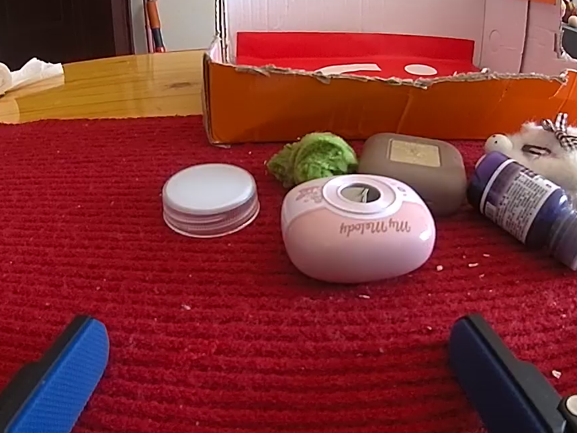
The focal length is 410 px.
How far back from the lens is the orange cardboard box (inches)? Roughly 8.0 inches
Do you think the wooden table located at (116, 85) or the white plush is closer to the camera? The white plush
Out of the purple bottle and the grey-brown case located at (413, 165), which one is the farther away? The grey-brown case
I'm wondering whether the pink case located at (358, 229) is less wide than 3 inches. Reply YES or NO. YES
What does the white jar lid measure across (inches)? Roughly 1.5 inches
